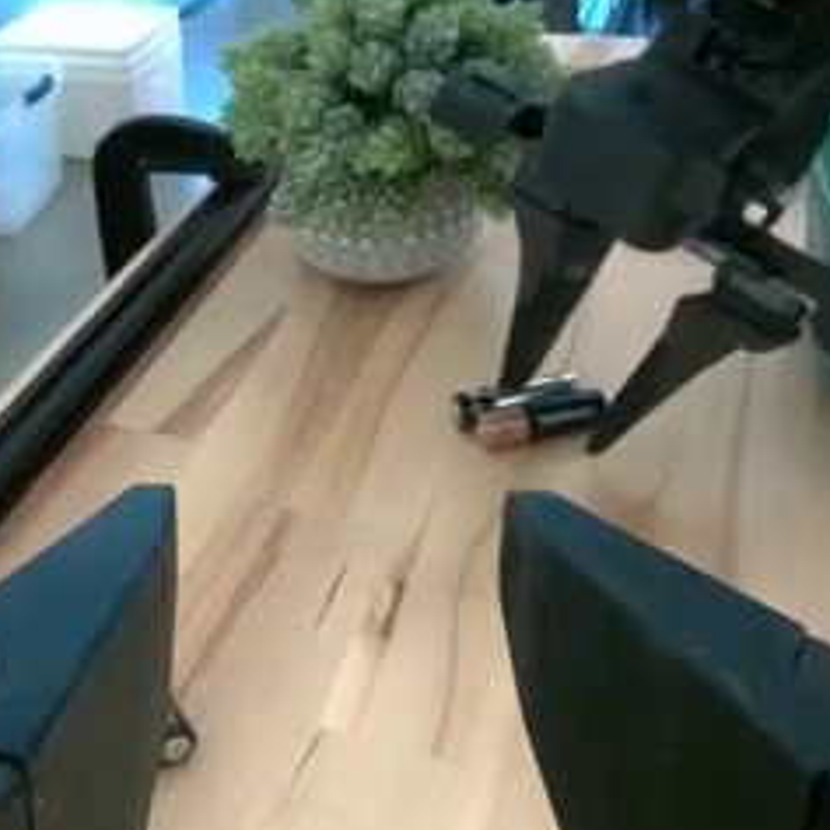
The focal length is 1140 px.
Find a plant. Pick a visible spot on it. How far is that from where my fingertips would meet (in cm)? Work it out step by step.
Where the fingertips would meet: at (351, 545), depth ≈ 11.0 cm
Plant: at (341, 71), depth ≈ 46.1 cm
Ahead = object depth - fingertip depth = 46.1 - 11.0 = 35.1 cm
Right of the fingertips ≈ 2.9 cm
Down from the fingertips ≈ -13.1 cm
Distance = sqrt(ahead^2 + right^2 + down^2) = sqrt(35.1^2 + 2.9^2 + (-13.1)^2) = 37.6 cm
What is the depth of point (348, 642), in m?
0.35
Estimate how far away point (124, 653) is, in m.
0.08
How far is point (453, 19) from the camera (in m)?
0.46
